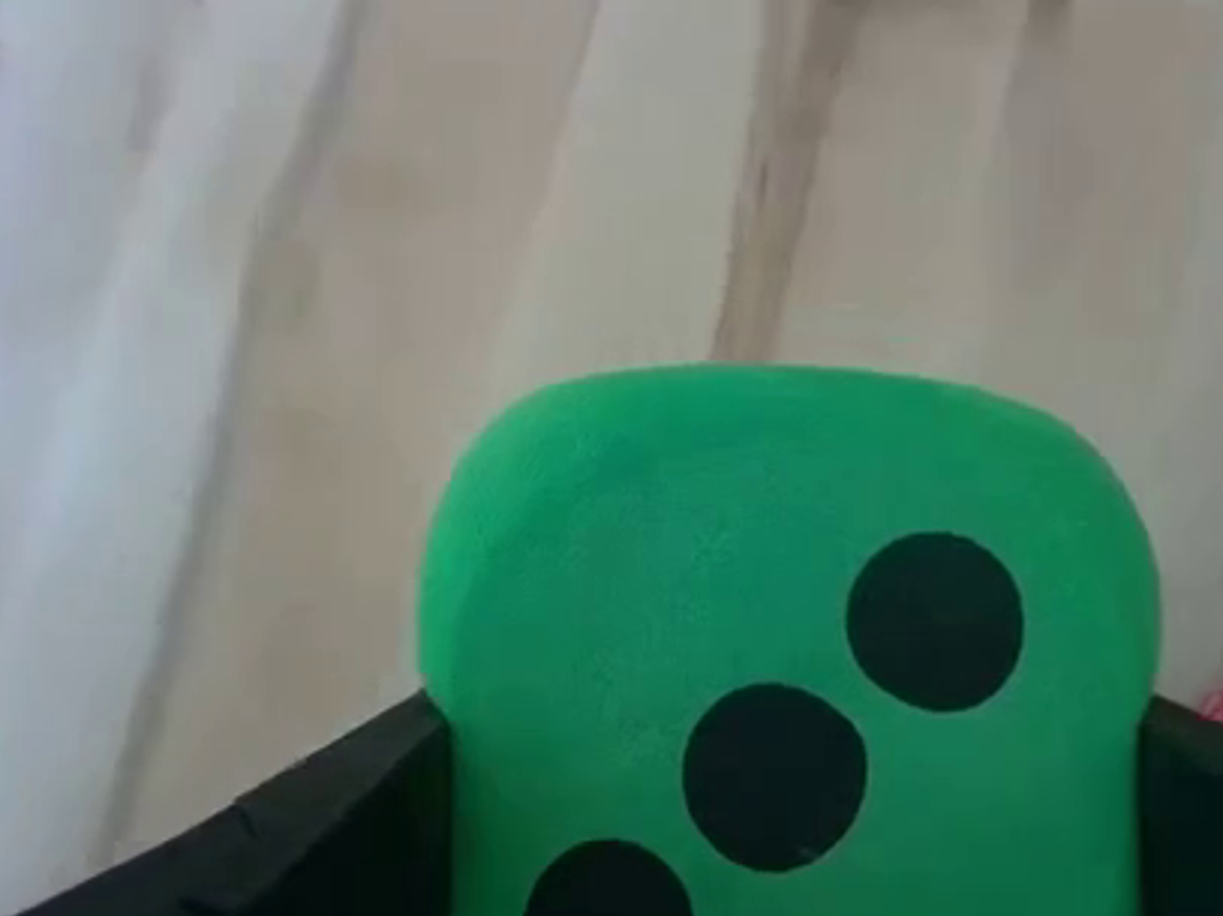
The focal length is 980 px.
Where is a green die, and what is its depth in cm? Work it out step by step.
Position in the image: (788, 635)
Edge pixels: (452, 723), (1137, 723)
Apparent size = 1137 - 452 = 685 px
Physical size ~ 6.6 cm
Depth = focal length * physical size / apparent size = 980 * 6.6 / 685 = 9.4 cm
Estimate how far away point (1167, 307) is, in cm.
19.2
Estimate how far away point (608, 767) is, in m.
0.090
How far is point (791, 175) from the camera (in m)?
0.201
